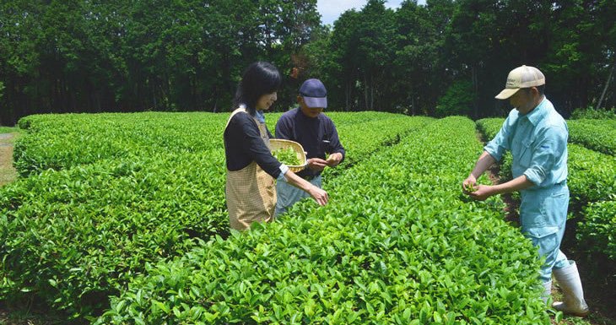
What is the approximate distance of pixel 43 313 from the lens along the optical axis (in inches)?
149

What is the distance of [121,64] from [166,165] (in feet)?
155

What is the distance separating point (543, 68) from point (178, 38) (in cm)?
3746

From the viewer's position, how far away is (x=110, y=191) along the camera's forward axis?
13.7 feet

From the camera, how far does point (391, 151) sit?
22.3 feet

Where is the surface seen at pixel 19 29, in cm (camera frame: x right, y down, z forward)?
(-3128, -1447, 4359)

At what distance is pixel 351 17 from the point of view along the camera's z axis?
4762 centimetres

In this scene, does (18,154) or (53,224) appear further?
(18,154)

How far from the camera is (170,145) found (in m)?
9.23

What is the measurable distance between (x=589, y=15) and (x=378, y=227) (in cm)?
4133

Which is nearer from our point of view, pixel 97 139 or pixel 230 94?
pixel 97 139

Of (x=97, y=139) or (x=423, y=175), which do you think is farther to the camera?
(x=97, y=139)

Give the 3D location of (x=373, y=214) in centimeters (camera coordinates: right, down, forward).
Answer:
(45, 36, 278)

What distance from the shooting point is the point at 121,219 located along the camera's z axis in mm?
3771

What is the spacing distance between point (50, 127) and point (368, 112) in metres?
25.7

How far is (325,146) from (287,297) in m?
2.41

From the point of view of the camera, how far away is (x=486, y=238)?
2.52 m

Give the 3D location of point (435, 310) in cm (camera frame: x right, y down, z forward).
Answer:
(59, 68, 184)

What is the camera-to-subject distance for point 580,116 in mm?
27000

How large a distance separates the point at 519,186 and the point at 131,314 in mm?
2717

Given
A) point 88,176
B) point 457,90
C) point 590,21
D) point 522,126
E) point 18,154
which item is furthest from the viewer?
point 457,90

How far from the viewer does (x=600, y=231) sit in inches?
157

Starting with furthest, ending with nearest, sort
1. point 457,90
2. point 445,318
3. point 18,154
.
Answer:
point 457,90 → point 18,154 → point 445,318
